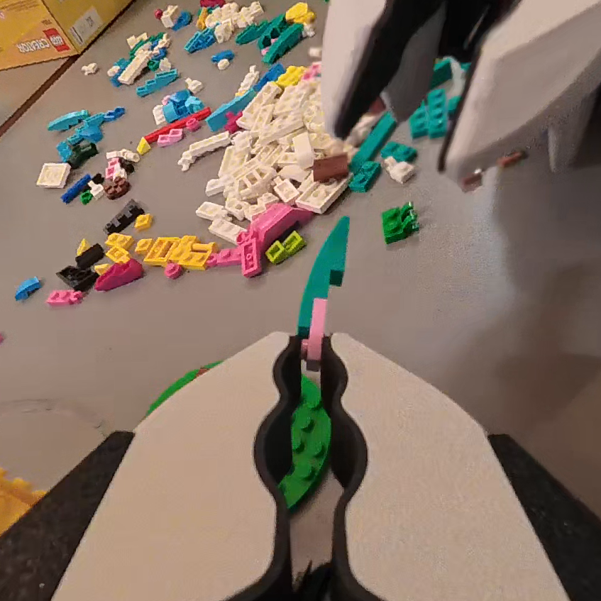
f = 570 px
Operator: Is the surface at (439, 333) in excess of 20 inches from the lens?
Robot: No.
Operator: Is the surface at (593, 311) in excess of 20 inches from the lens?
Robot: No.
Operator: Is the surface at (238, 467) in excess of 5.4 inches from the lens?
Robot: No.
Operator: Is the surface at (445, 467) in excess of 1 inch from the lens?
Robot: Yes.
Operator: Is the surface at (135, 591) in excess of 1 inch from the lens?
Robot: Yes.
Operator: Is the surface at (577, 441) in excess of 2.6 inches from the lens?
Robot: Yes.
